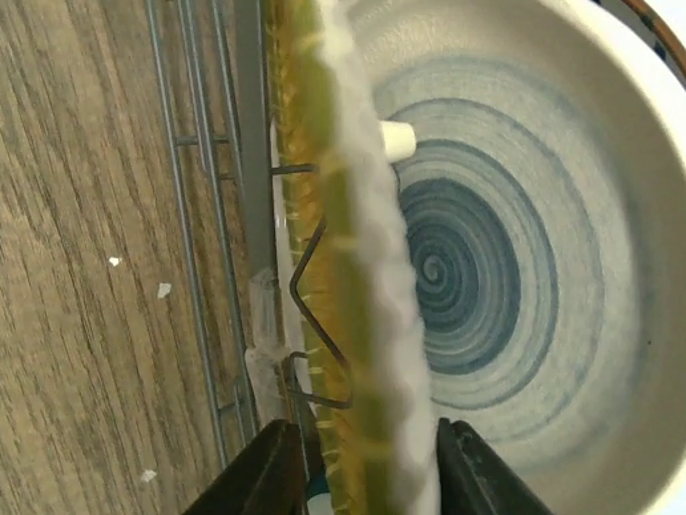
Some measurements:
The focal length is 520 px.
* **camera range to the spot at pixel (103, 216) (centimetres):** 20
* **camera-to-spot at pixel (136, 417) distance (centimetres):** 21
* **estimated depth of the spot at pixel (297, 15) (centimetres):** 9
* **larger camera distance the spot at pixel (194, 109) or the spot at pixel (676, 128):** spot at pixel (194, 109)
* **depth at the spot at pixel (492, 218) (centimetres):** 16
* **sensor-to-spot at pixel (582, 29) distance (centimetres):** 11
